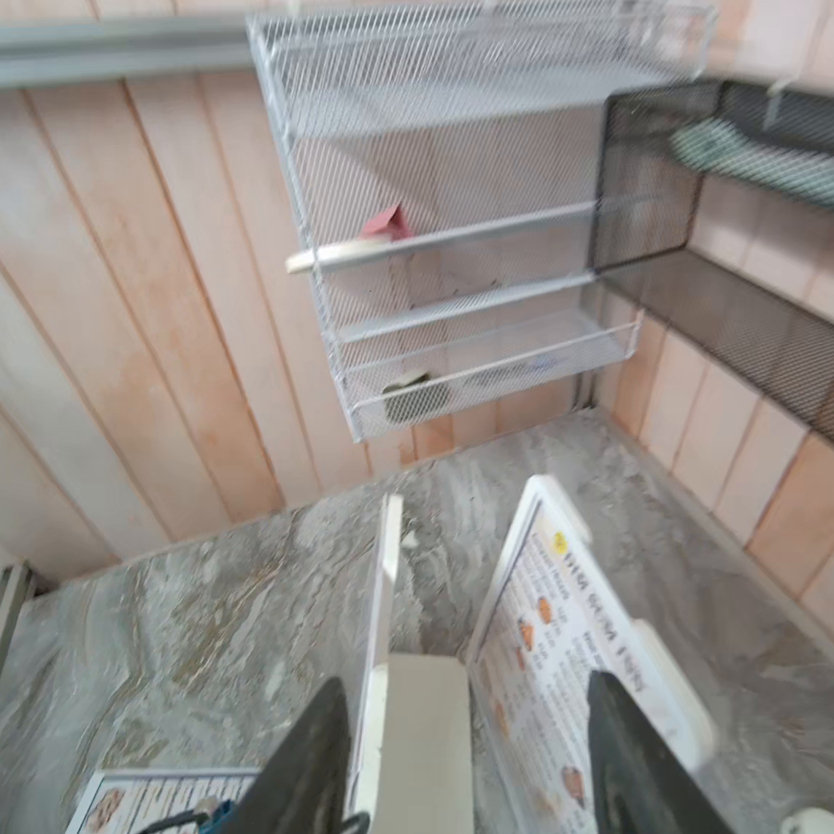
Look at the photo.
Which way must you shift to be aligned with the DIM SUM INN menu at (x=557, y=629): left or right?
Pretty sure it's right.
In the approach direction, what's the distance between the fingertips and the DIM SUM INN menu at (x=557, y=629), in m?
0.16 metres more.
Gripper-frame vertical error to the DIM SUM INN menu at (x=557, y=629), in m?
You'd move 0.16 metres down.
